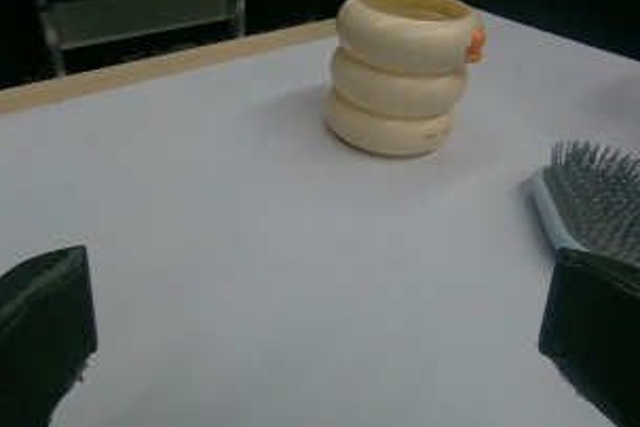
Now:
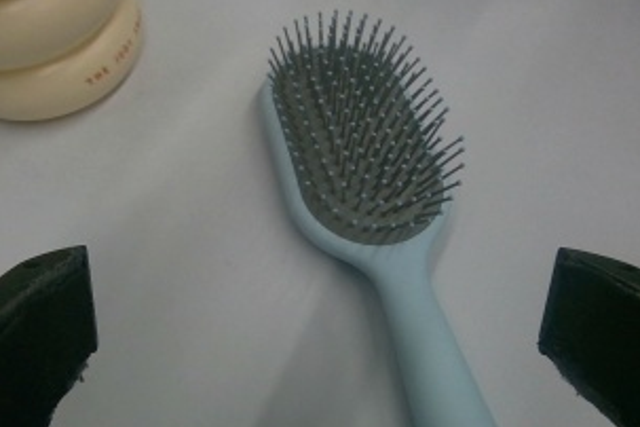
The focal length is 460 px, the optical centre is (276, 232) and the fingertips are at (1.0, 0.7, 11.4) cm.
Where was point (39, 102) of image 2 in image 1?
[385, 139]
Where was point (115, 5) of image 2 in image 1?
[449, 108]
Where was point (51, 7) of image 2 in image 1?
[423, 91]
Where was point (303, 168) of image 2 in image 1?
[567, 214]
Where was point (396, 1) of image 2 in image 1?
out of view
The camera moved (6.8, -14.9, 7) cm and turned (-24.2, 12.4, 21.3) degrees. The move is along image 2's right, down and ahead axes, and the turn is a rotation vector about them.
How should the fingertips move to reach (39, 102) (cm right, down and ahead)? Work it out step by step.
In image 1: (385, 139)
Lens distortion: small
Without the rotation = (385, 139) rotated by (24.2, -12.4, -21.3) degrees = (207, -112)
Parallax in y = -112 - 102 = -214 px
Pixels from centre = -112 - 232 = -344 px
Depth = (focal length * move down - pixels from centre * move ahead) / parallax = (460 * (-14.9) - (-344) * 7) / (-214) = (-6854 - (-2408)) / (-214) = -4446 / (-214) = 20.8 cm
Right of the camera = (x - centre x) * depth / focal length = (39 - 276) * 20.8 / 460 = -10.7 cm
Down from the camera = (y - centre y) * depth / focal length = (102 - 232) * 20.8 / 460 = -5.9 cm
From the fingertips = (right, down, depth) - fingertips = (-10.7, -5.9, 20.8) - (1.0, 0.7, 11.4) = (-11.7, -6.6, 9.4) cm
Is that point where the fingertips would close? no
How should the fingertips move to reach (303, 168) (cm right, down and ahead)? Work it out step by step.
In image 1: (567, 214)
Lens distortion: small
Without the rotation = (567, 214) rotated by (24.2, -12.4, -21.3) degrees = (413, -77)
Parallax in y = -77 - 168 = -245 px
Pixels from centre = -77 - 232 = -309 px
Depth = (focal length * move down - pixels from centre * move ahead) / parallax = (460 * (-14.9) - (-309) * 7) / (-245) = (-6854 - (-2163)) / (-245) = -4691 / (-245) = 19.1 cm
Right of the camera = (x - centre x) * depth / focal length = (303 - 276) * 19.1 / 460 = 1.1 cm
Down from the camera = (y - centre y) * depth / focal length = (168 - 232) * 19.1 / 460 = -2.7 cm
From the fingertips = (right, down, depth) - fingertips = (1.1, -2.7, 19.1) - (1.0, 0.7, 11.4) = (0.1, -3.4, 7.7) cm
Is that point where the fingertips would close? no
